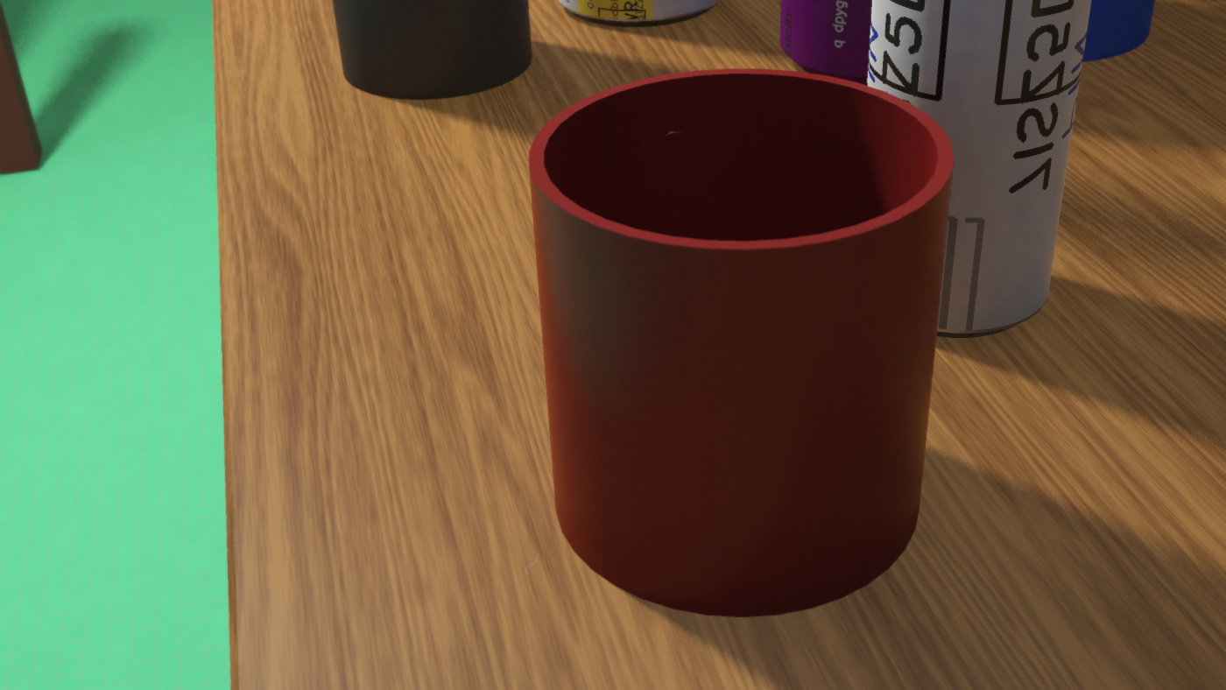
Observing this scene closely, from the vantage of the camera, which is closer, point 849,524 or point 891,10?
point 849,524

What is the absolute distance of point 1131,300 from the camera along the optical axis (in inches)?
15.60

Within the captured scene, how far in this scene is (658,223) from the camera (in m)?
0.33

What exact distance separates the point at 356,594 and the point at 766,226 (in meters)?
0.13

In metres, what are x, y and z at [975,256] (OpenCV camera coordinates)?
(0.094, -0.023, 0.365)

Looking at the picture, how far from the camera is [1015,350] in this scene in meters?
0.38

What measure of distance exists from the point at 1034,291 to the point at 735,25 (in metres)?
0.25

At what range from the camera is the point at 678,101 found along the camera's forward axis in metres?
0.32

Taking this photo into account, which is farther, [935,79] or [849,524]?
[935,79]

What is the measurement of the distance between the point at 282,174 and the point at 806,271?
11.07 inches

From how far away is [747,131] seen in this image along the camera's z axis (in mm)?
325

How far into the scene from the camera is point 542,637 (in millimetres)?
294

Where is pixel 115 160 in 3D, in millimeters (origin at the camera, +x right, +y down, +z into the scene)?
(-726, -269, 2065)

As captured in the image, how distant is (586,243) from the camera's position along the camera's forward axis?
0.26m

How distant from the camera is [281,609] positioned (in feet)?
1.00

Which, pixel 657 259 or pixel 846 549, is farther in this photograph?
pixel 846 549

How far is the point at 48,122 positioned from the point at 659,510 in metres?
2.14
